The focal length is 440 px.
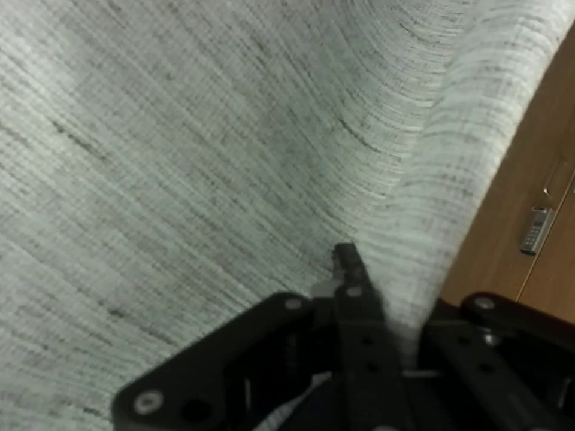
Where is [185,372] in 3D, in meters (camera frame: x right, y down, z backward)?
(-0.022, 0.034, -0.093)

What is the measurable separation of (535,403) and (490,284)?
1.32 meters

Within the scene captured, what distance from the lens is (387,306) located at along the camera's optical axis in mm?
126

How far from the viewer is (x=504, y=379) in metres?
0.09

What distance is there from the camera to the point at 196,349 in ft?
0.33

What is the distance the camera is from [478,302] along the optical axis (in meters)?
0.12

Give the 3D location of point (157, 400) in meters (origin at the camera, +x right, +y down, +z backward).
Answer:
(-0.025, 0.036, -0.085)

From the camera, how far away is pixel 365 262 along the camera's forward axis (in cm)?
14.9

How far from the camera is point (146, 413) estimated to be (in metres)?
0.08

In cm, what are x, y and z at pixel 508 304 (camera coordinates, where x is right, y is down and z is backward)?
(6.0, 2.4, -12.1)

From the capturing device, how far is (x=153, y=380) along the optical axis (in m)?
0.09

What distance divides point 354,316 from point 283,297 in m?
0.02

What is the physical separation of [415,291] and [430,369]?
2.4 cm

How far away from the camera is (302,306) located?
0.12 m

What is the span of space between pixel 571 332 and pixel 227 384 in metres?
0.08

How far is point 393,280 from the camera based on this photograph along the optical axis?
12.8 cm

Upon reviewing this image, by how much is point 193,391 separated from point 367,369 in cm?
3.5
